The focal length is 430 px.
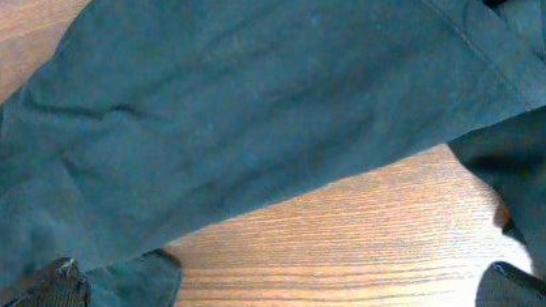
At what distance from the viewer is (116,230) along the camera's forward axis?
39.1cm

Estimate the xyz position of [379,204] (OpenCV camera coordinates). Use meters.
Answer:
(0.080, 0.038, 0.321)

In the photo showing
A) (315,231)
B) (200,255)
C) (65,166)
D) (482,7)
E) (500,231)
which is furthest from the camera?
(65,166)

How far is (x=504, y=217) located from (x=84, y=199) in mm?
353

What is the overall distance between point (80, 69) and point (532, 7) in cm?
35.8

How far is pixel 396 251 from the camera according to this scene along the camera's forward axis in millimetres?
321

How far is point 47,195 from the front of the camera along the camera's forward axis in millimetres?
407

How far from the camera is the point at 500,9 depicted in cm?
26.9

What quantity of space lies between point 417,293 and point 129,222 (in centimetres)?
24.8

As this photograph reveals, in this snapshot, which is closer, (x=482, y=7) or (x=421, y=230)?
(x=482, y=7)

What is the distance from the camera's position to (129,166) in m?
0.381

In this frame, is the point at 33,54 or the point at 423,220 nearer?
the point at 423,220

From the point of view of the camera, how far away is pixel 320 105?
1.049 ft

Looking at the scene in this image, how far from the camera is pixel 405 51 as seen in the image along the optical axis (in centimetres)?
29.6

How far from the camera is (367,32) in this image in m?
0.303

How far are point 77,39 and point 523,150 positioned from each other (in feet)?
1.206

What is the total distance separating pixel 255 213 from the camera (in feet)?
1.151

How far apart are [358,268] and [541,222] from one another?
13.0cm

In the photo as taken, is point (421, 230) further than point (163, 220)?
No

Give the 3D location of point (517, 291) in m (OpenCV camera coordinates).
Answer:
(0.047, 0.026, 0.081)

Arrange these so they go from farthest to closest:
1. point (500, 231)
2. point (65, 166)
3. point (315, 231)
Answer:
point (65, 166)
point (315, 231)
point (500, 231)

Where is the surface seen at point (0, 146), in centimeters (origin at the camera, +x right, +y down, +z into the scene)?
(-25.8, -0.6, 40.4)

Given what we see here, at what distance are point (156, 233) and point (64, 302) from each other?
0.298m
